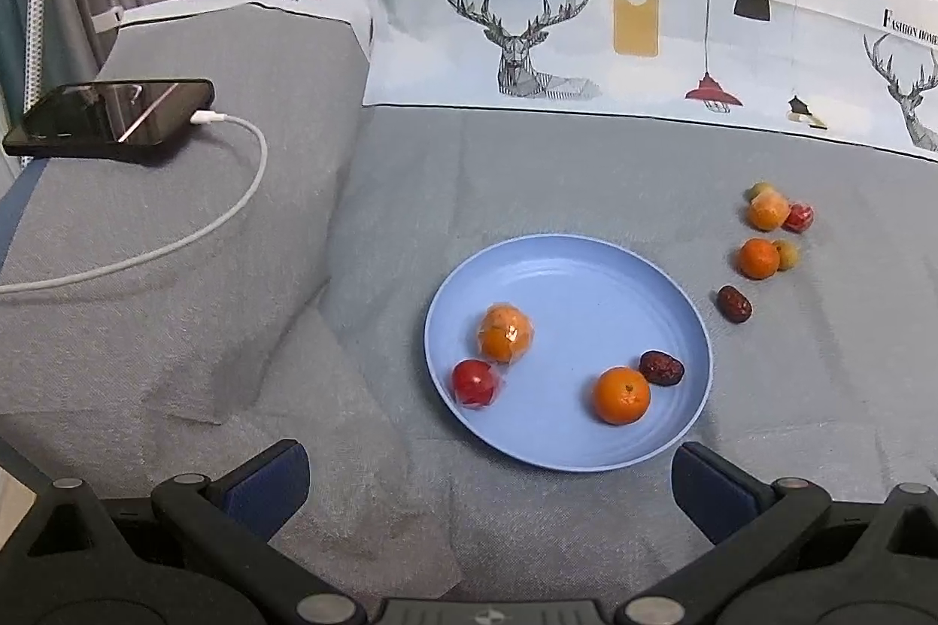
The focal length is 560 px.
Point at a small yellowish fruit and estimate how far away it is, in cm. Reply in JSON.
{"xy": [787, 254], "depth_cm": 45.7}
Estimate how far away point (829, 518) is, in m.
0.082
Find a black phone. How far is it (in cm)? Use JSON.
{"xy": [110, 121], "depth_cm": 28.1}
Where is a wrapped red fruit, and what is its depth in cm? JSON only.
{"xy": [799, 216], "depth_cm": 49.0}
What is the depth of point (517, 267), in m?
0.436
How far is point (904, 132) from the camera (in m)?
0.652
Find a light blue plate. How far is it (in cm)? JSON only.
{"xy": [572, 290], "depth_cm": 43.0}
